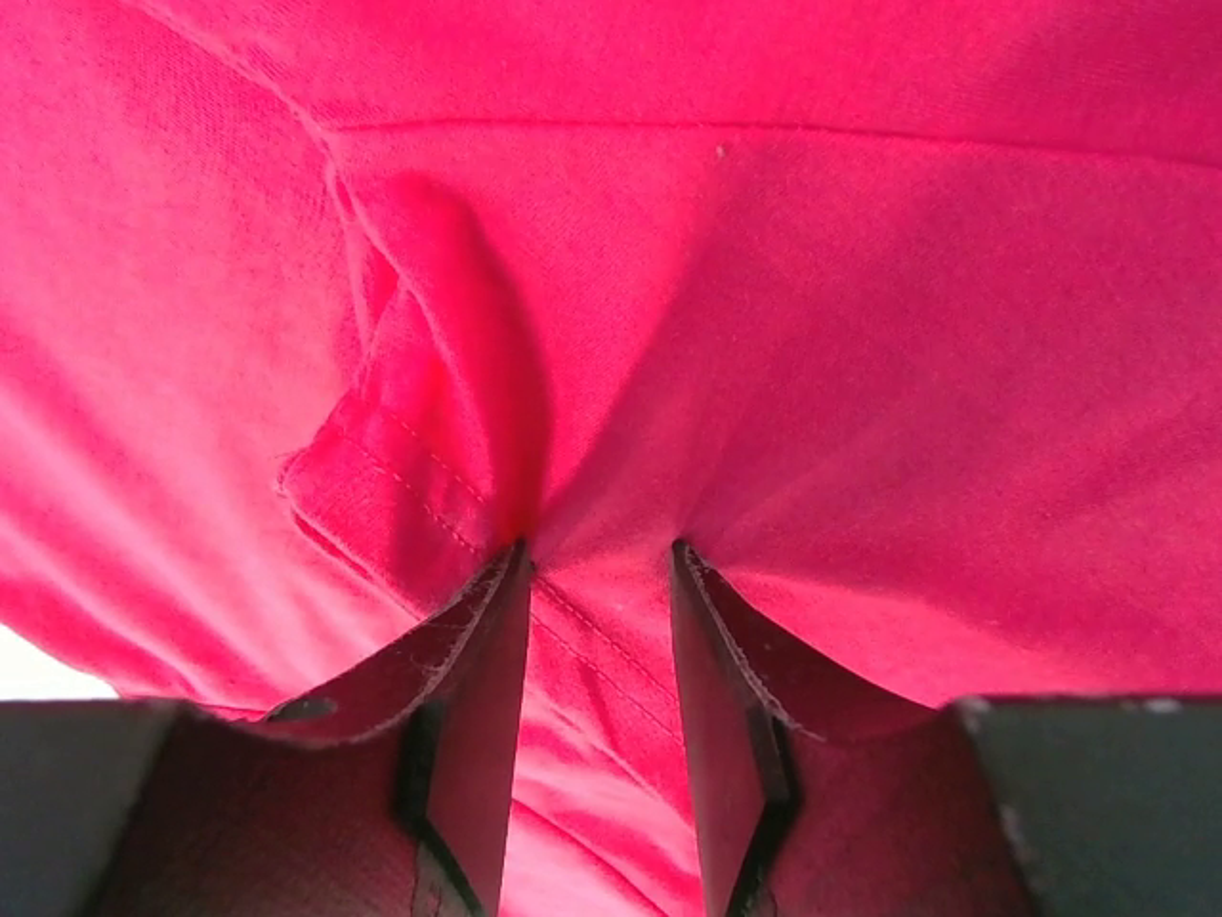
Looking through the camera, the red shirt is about 0.110 m away.
